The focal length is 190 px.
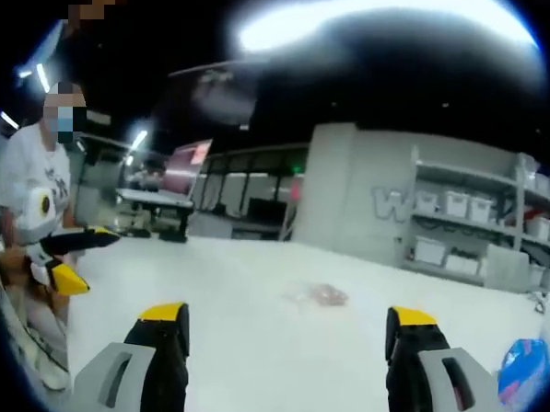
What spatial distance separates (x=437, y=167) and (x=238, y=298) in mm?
2413

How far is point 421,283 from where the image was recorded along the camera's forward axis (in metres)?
0.596

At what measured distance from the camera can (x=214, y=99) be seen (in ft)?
2.218

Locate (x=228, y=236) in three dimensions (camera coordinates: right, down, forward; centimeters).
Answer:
(-54.5, 36.0, 224.8)

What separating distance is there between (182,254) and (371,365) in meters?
0.489

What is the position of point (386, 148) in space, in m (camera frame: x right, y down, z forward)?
(1.719, -0.926, 2.602)

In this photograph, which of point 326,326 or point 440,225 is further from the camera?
point 440,225

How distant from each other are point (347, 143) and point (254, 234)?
1.966 meters

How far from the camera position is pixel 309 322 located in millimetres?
260

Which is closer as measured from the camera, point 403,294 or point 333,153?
point 403,294

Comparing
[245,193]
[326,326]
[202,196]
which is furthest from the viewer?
[202,196]

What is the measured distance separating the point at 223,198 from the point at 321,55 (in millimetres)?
3800

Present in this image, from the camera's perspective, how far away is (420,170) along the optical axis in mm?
1893

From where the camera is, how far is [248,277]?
0.426 m

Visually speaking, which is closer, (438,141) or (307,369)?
(307,369)

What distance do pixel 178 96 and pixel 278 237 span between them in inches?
98.41

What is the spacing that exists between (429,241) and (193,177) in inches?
95.99

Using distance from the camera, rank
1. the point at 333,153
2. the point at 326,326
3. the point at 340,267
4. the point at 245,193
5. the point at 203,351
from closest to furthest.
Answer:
the point at 203,351, the point at 326,326, the point at 340,267, the point at 333,153, the point at 245,193

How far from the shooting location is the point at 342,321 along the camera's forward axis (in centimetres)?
27.2

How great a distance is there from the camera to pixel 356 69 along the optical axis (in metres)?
1.866

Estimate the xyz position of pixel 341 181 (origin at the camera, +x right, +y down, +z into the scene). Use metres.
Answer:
(0.971, -0.367, 2.748)

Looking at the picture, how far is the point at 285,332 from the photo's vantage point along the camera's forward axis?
0.222m

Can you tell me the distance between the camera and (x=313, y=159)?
10.089 ft
